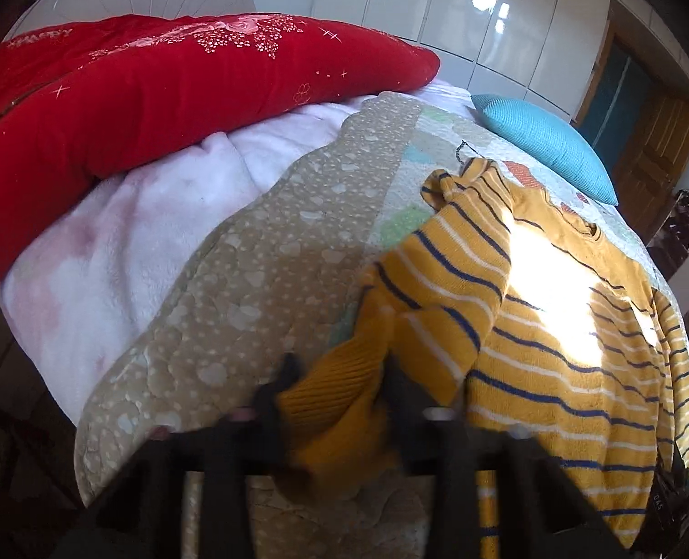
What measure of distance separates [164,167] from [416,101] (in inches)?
21.49

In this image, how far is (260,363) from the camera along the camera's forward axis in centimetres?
12.2

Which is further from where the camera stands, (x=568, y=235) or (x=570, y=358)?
(x=568, y=235)

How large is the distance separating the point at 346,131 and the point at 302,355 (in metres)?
0.297

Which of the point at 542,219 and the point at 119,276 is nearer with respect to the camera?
the point at 119,276

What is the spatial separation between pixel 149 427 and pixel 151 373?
0.026m

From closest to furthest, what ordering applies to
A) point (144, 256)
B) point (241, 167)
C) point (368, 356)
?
point (368, 356) < point (144, 256) < point (241, 167)

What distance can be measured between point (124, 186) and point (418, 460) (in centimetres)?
30.7

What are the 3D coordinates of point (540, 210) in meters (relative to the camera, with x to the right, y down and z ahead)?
(0.263, -0.095, 0.301)

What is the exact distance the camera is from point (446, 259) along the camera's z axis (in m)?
0.164

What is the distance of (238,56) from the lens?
0.222m

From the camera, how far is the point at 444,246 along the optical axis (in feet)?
0.553

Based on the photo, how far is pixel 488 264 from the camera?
168 millimetres

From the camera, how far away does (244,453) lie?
63 millimetres

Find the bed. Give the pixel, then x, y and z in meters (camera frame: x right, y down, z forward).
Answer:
(257,278), at (-0.050, -0.001, 0.157)

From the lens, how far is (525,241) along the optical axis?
23.8 cm

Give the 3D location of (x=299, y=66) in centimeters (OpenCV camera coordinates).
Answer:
(-5.9, -28.7, 29.1)

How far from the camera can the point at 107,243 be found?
149mm
